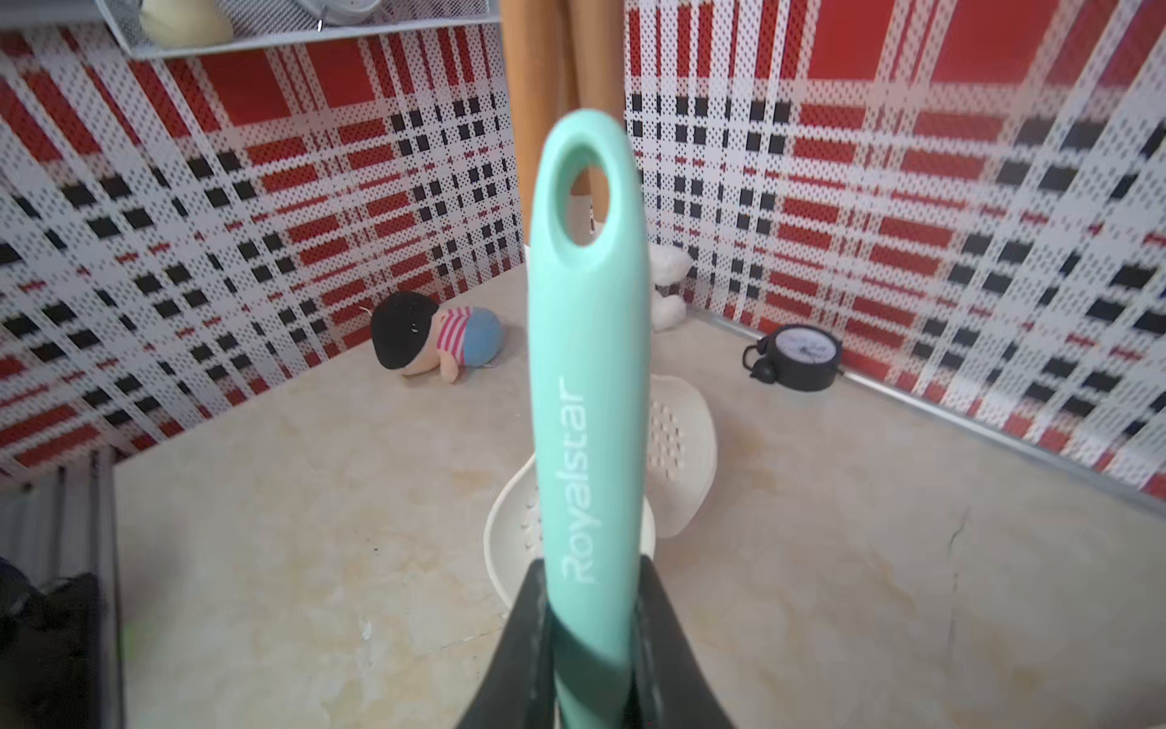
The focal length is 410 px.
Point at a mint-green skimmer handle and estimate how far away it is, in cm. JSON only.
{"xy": [589, 282], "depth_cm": 6.6}
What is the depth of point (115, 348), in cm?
51.4
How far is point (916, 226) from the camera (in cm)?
45.6
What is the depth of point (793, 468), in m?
0.440
